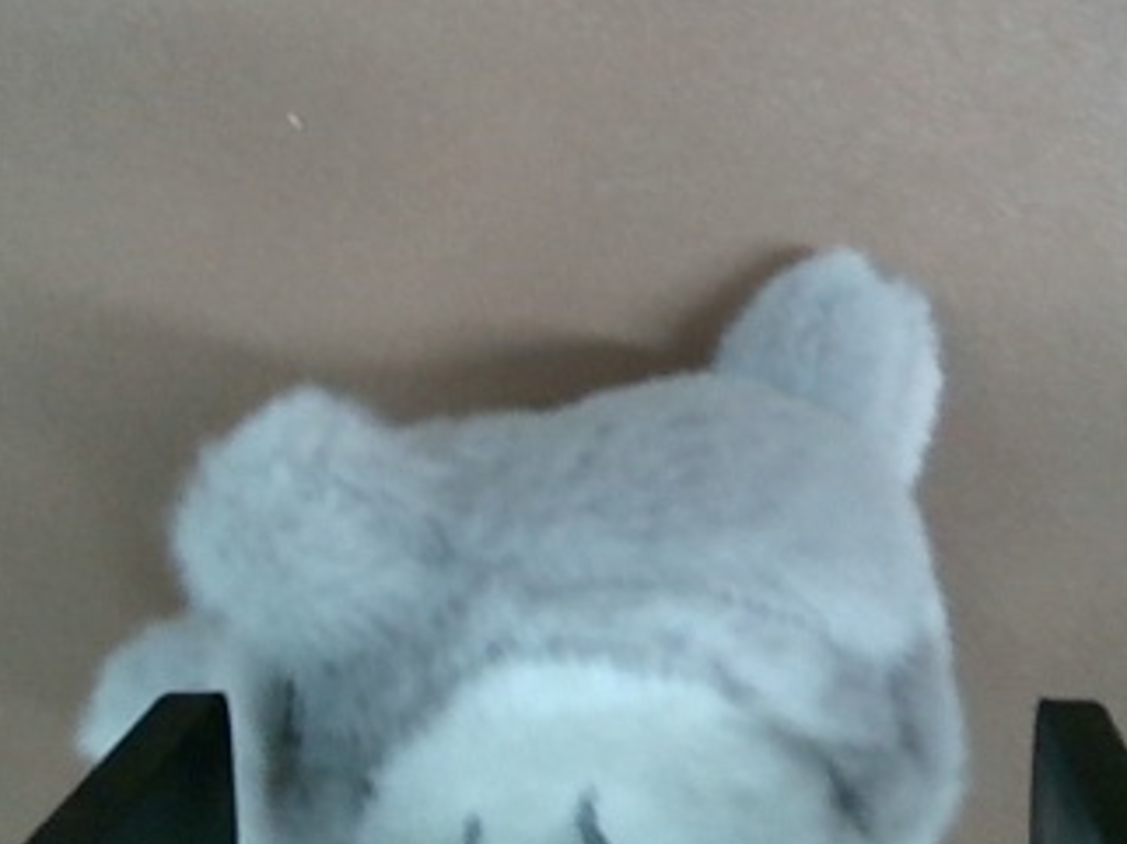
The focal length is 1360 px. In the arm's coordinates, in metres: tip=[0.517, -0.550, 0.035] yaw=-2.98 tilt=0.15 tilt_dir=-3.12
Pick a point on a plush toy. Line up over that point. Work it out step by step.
Plush toy: at (586, 677)
Spot straight below the gripper: (632, 776)
Gap right in the image ≈ -0.007 m
Gap up in the image ≈ 0.026 m
Image right, in the arm's axes = (cos(yaw), sin(yaw)) = (cos(-2.98), sin(-2.98)) = (-0.987, -0.161)
Image up, in the arm's axes = (-sin(yaw), cos(yaw)) = (0.161, -0.987)
Move = gap right × image right + gap up × image up = -0.007 × (-0.987, -0.161) + 0.026 × (0.161, -0.987) = (0.011, -0.025) m
New position = tip + move = (0.517, -0.550) + (0.011, -0.025) = (0.528, -0.575) m
Distance to move = √(0.011² + (-0.025)²) = 0.027 m
Lined up to begin with (within 0.02 m)? 0.027 ≥ 0.02, so no
